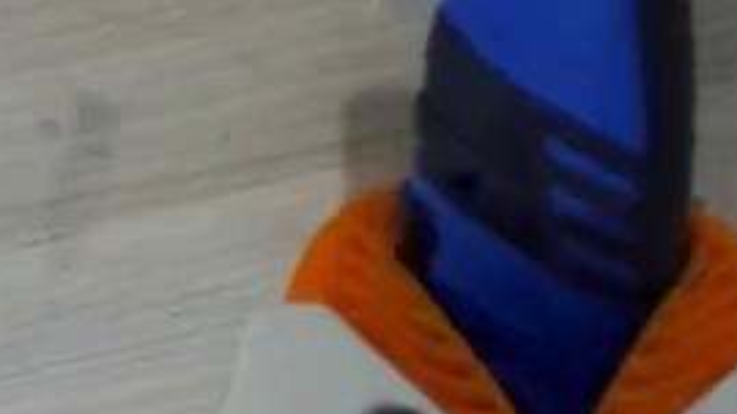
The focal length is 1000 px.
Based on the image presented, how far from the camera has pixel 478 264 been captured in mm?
174

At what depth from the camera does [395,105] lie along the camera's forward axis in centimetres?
18.9

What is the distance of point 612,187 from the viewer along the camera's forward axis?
163mm

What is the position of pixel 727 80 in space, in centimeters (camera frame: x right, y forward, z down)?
(6.7, 17.9, -2.4)

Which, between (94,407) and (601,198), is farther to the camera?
(94,407)

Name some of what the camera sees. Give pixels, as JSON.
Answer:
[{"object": "screwdriver", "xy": [549, 34]}]

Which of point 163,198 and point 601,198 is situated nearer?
point 601,198

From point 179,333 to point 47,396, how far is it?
0.113 ft

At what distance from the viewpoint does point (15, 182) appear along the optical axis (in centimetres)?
20.5

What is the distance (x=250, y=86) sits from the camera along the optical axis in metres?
0.190

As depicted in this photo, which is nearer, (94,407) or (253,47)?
(253,47)

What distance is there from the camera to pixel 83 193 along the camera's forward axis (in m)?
0.205

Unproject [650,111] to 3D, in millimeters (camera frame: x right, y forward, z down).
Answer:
(46, 159, -16)

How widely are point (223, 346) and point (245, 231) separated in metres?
0.029

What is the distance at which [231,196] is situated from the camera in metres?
0.202

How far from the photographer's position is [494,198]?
171 mm

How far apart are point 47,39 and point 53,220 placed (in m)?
0.038
